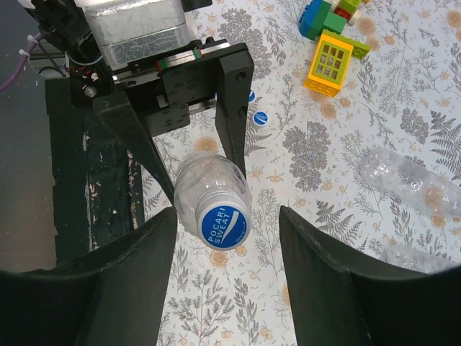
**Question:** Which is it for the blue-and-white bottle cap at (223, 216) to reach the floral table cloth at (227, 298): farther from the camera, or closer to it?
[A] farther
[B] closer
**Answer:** A

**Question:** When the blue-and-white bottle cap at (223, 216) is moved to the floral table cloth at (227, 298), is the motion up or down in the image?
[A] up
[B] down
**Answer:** B

